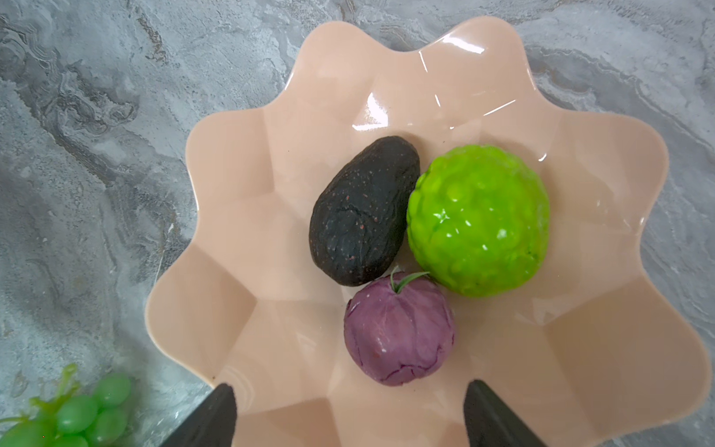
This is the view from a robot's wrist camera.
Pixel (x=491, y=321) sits 17.6 cm from the camera.
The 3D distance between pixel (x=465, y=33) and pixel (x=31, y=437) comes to 32.0 cm.
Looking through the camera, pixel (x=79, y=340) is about 21.4 cm away.
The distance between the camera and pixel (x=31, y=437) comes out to 15.2 cm.
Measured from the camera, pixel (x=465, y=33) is 17.8 cm away.
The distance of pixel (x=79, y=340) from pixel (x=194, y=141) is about 17.6 cm.
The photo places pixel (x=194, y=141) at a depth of 16.9 cm.
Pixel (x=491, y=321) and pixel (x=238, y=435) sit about 14.5 cm from each other.
